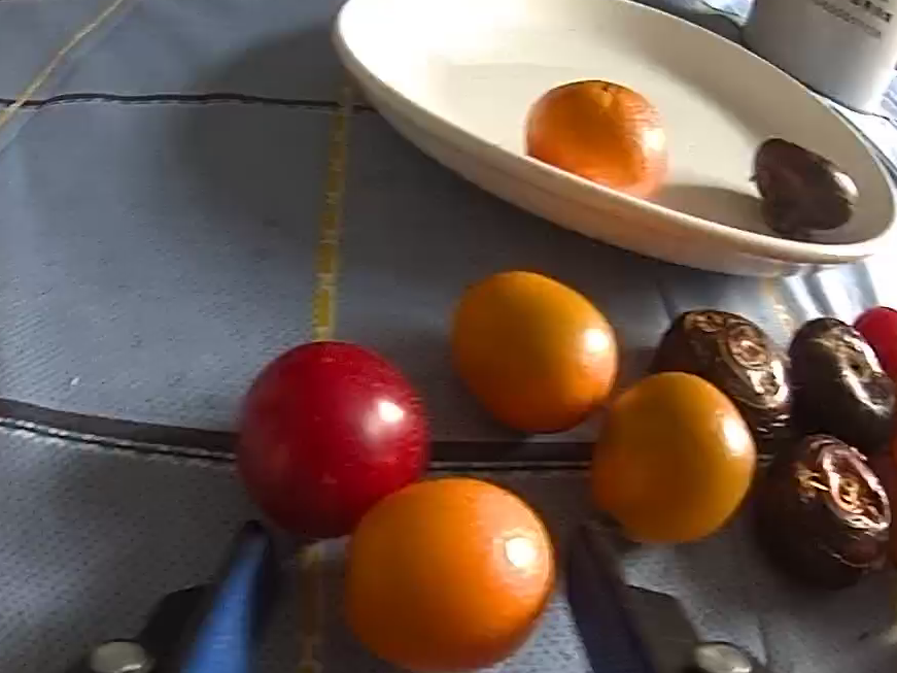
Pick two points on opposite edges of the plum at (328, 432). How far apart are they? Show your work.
Actual span ≈ 3.7 cm
Endpoints: (247, 496), (401, 376)
Apparent span = √((401 − 247)² + (496 − 376)²) = 195 px
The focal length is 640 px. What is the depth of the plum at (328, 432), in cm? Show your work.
Distance = focal length × actual span / apparent span = 640 × 3.7 / 195 = 12.1 cm
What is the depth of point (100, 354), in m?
0.15
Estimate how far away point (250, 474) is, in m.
0.12
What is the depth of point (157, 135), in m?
0.22
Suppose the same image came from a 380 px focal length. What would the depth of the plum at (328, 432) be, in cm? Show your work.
Distance = focal length × actual span / apparent span = 380 × 3.7 / 195 = 7.2 cm
